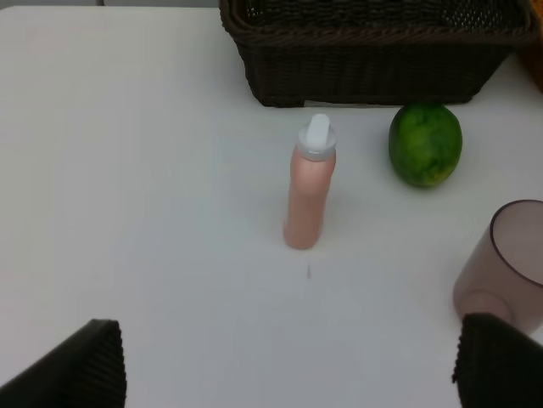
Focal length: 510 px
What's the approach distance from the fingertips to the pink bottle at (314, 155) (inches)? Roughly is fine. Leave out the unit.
9
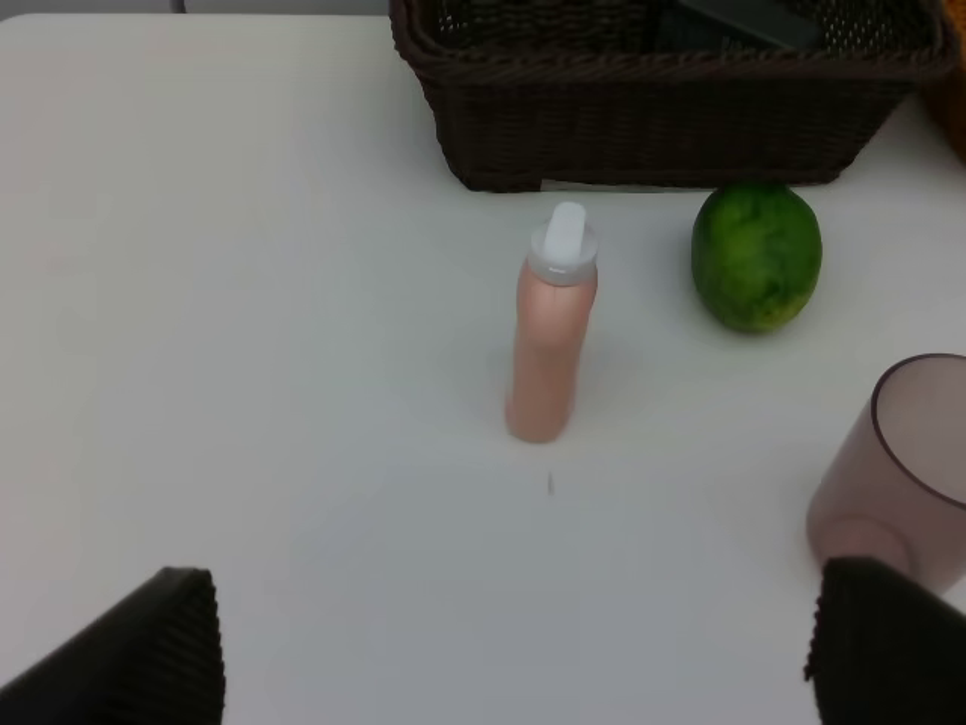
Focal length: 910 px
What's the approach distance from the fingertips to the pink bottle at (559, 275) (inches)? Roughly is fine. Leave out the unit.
9
